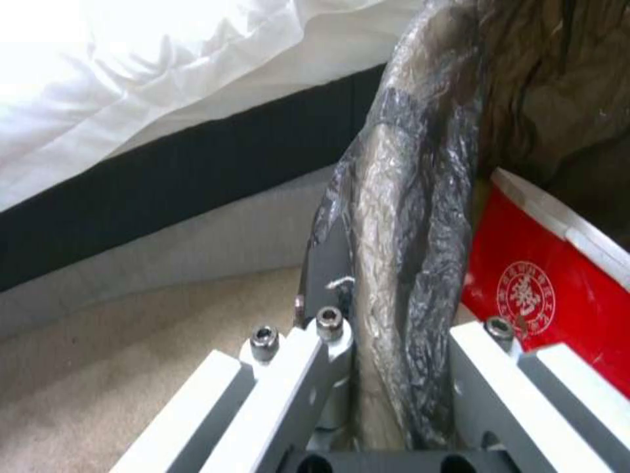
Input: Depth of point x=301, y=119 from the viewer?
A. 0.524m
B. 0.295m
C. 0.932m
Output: A. 0.524m
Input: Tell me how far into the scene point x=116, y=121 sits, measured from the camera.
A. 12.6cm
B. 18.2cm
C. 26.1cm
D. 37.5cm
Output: D. 37.5cm
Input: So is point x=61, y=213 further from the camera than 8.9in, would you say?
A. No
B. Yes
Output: B. Yes
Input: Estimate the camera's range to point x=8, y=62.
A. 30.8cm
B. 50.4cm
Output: A. 30.8cm
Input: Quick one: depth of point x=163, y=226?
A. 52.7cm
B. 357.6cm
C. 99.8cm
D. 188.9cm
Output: A. 52.7cm
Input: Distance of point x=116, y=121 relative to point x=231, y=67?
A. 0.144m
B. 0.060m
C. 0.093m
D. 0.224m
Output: A. 0.144m
